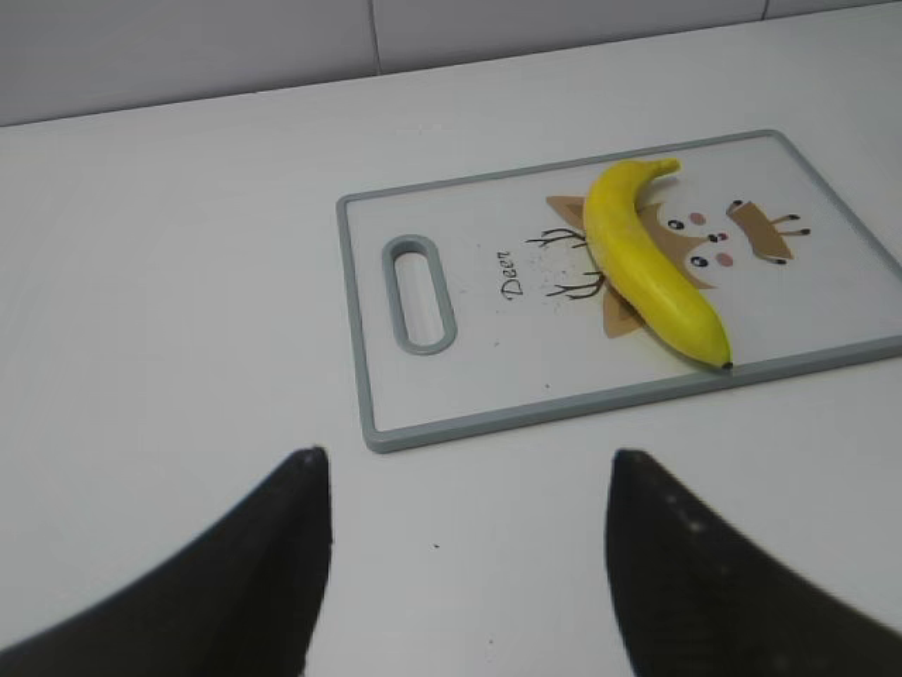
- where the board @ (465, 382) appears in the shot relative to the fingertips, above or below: above
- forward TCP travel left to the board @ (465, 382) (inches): 10.9
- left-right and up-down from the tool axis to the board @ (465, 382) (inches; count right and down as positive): [0.1, 4.4]
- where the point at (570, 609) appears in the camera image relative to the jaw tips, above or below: below
